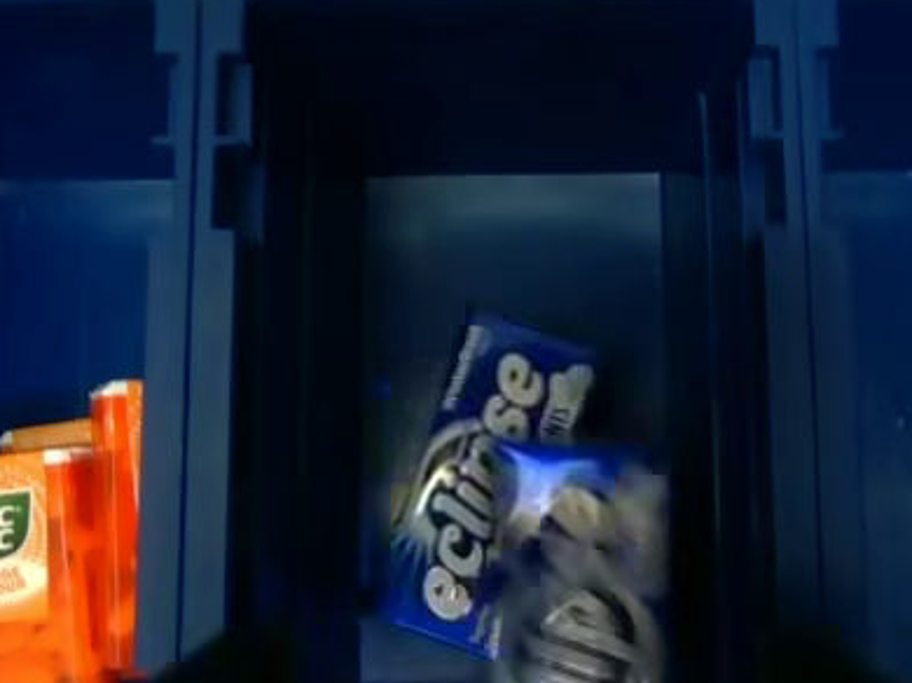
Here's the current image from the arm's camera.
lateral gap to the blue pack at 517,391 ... left: 0.6 centimetres
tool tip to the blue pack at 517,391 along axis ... 8.4 centimetres
